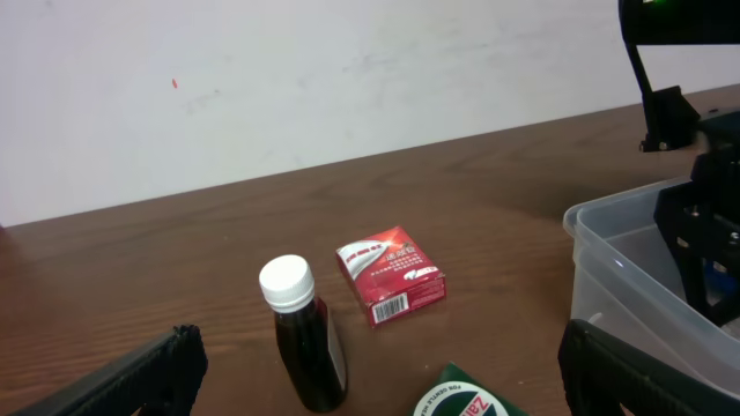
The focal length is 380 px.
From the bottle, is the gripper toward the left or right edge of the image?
right

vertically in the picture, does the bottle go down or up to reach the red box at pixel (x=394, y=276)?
up

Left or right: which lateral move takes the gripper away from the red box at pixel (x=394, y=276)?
left

